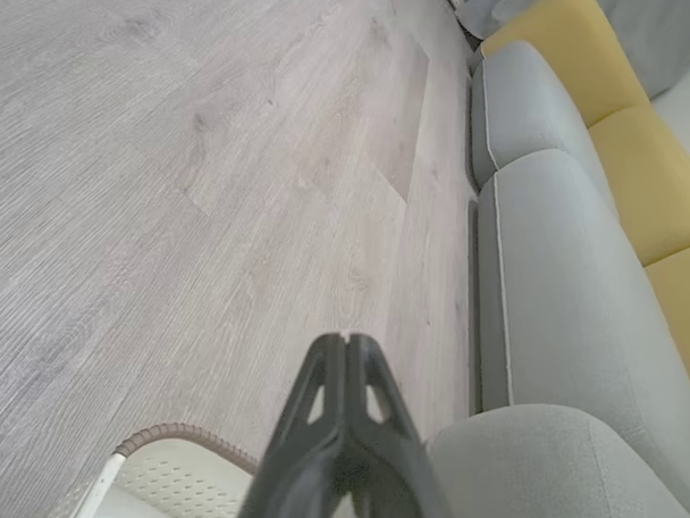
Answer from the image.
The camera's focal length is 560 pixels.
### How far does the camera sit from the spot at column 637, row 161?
2.30 metres.

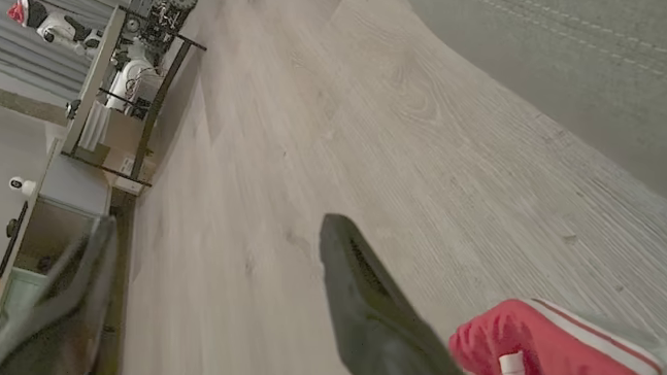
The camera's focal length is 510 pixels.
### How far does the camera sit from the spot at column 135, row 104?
2.65 metres.

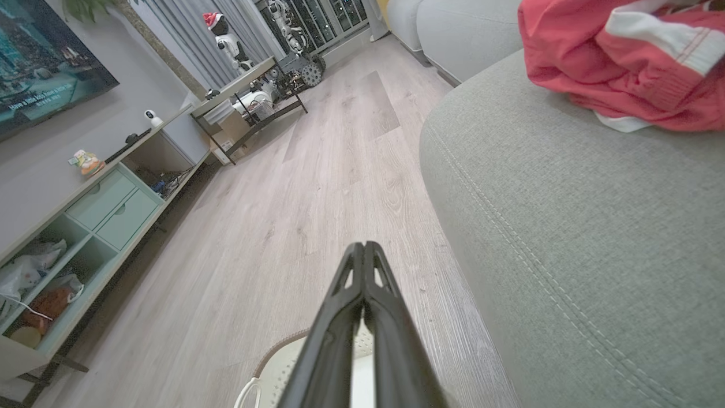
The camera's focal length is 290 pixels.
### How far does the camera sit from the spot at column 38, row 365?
1.10 metres.

